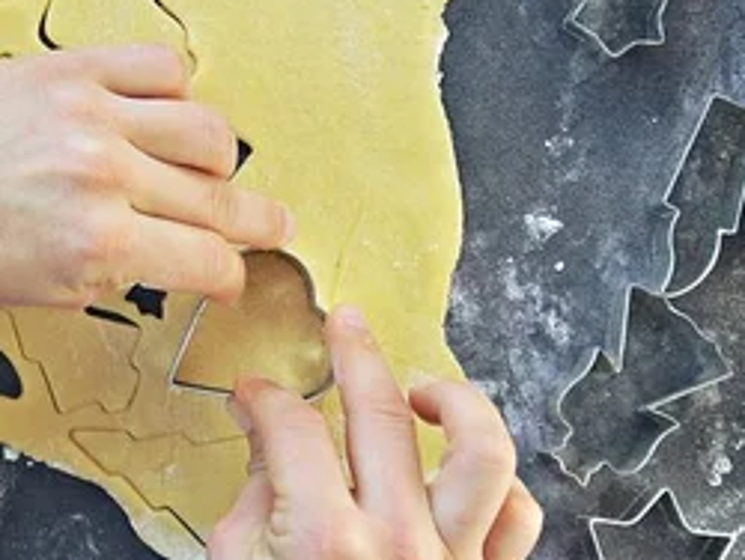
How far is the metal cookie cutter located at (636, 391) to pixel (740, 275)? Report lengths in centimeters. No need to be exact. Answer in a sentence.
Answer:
The actual distance between the metal cookie cutter located at (636, 391) and pixel (740, 275) is close to 6 cm.
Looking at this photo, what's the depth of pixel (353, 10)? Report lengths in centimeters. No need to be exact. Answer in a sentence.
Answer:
The estimated depth of pixel (353, 10) from the camera is 86 cm.
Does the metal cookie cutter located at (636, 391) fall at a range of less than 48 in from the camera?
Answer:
yep
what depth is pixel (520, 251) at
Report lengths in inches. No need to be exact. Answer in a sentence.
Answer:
From the viewpoint of this photo, pixel (520, 251) is 34 in away.
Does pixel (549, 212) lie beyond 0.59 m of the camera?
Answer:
yep
